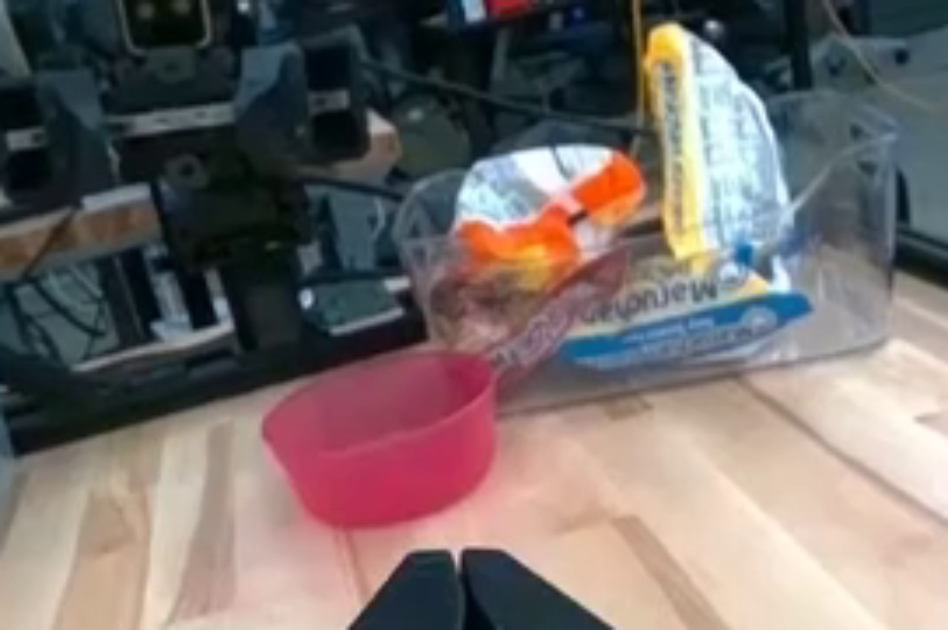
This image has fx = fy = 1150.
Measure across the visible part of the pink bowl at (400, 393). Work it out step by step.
Physical size ≈ 10.3 cm
Opposite edges: (281, 464), (496, 416)
Size in the image = √((496 − 281)² + (464 − 416)²) = 220 px
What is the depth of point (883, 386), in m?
0.538
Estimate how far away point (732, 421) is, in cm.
54.3
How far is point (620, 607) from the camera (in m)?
0.426
